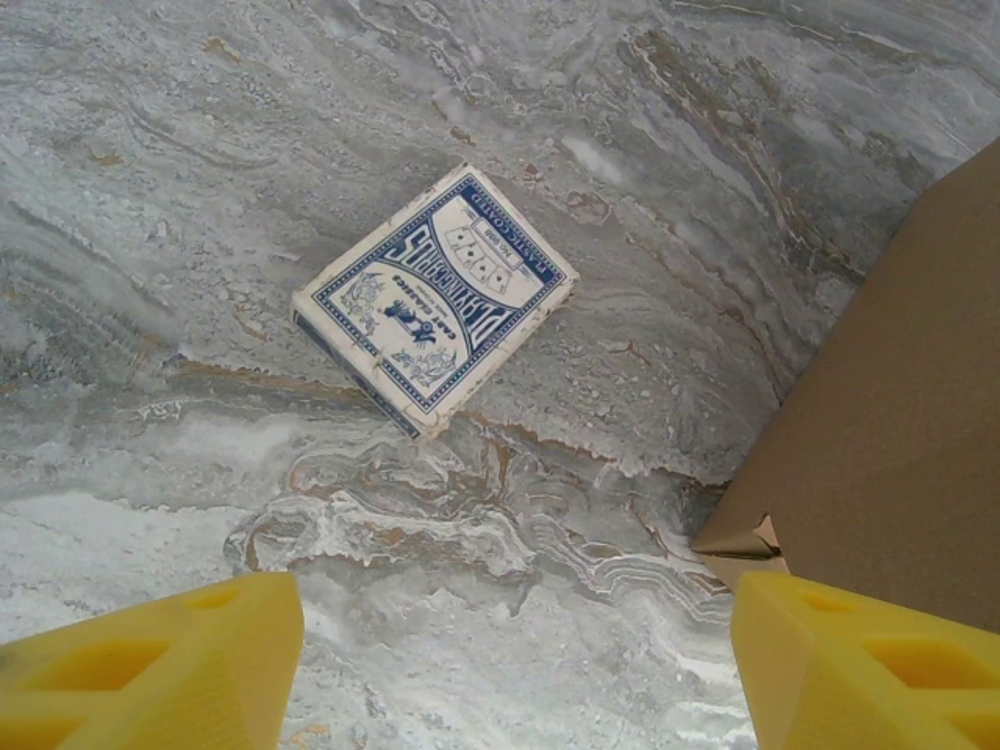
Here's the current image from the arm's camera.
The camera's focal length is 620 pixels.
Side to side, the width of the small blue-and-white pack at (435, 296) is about 6.5 cm.
